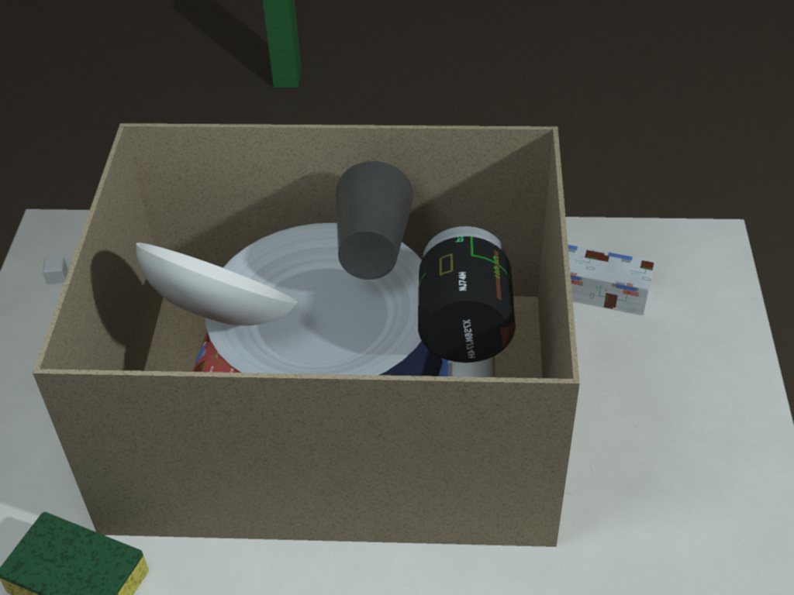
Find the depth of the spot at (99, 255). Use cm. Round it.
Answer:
97 centimeters.
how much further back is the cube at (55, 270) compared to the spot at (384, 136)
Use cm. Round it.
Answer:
16 centimeters.
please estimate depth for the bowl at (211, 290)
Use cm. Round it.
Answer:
88 centimeters.
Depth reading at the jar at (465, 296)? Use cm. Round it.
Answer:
89 centimeters.
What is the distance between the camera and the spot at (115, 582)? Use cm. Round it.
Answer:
92 centimeters.
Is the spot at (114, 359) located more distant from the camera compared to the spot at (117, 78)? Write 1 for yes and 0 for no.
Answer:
0
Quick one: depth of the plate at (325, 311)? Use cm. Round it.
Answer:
101 centimeters.
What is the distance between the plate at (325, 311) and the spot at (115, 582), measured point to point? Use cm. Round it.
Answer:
29 centimeters.
